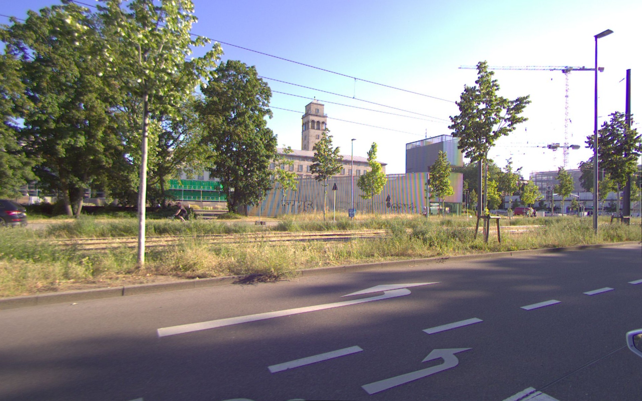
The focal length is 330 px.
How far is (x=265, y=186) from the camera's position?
37.0 m

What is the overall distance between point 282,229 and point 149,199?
81.3ft

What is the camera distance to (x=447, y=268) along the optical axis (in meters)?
7.24

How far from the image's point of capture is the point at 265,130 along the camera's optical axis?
38.2 m

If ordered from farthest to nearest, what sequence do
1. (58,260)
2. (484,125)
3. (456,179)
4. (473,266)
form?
(456,179), (484,125), (473,266), (58,260)

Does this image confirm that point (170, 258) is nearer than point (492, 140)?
Yes

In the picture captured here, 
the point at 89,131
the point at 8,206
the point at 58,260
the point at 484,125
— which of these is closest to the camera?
the point at 58,260

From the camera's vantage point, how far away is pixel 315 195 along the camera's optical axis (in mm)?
44654

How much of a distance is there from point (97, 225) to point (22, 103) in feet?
57.1

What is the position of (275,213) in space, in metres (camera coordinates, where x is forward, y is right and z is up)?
(36.21, -5.27, -1.10)

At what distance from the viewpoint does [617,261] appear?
29.2 feet

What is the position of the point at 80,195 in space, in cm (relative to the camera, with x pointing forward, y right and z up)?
(2810, -2072, 63)

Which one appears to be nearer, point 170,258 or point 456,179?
point 170,258

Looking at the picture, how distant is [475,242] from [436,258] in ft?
9.75

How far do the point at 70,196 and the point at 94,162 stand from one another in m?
5.12

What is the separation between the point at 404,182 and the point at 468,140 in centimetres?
4111

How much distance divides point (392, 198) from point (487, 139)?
40175 millimetres

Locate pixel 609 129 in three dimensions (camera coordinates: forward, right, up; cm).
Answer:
(1677, 1457, 358)

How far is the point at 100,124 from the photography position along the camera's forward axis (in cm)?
2666

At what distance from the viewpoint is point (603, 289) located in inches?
233

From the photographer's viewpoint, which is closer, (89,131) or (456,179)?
(89,131)

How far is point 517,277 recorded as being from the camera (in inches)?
259

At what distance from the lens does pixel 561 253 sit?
32.9 ft
